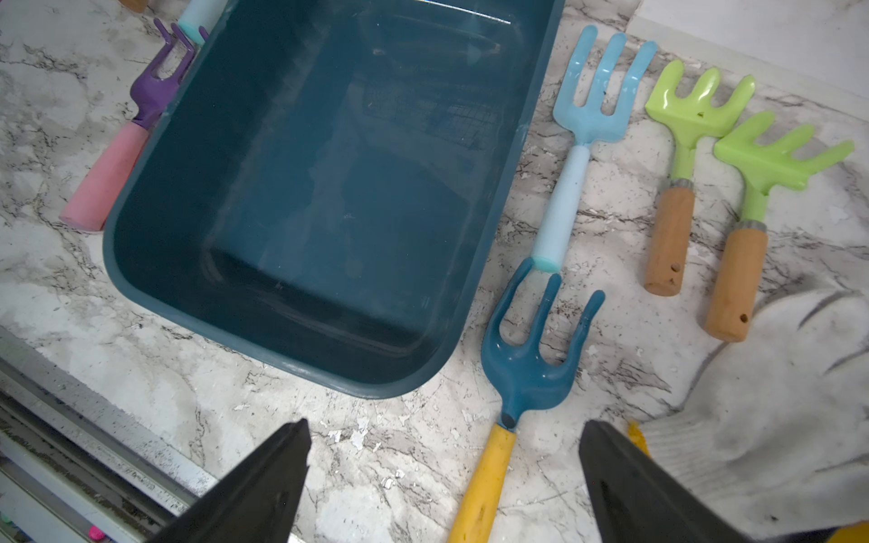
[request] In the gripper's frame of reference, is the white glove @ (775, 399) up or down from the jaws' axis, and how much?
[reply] You'd move 8.0 cm down.
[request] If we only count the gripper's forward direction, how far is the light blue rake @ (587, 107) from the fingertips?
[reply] I'd say 24.1 cm.
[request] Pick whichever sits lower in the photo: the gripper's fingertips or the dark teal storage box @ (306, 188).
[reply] The gripper's fingertips are lower in the photo.
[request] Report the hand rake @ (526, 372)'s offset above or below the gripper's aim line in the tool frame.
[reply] Go 7.3 cm down.
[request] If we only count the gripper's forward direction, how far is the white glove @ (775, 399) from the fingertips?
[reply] I'd say 8.9 cm.
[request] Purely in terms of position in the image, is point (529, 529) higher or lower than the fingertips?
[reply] Point (529, 529) is lower in the image.
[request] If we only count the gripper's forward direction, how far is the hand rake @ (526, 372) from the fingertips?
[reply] I'd say 10.4 cm.
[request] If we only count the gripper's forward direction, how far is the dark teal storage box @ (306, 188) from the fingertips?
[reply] I'd say 20.7 cm.
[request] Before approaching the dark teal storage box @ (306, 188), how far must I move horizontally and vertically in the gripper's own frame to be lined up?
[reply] Move 11.7 cm left and 2.7 cm up.
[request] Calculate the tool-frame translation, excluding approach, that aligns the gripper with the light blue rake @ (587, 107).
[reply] Shift 13.2 cm right and 8.7 cm up.
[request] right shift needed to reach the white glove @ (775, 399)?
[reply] yes
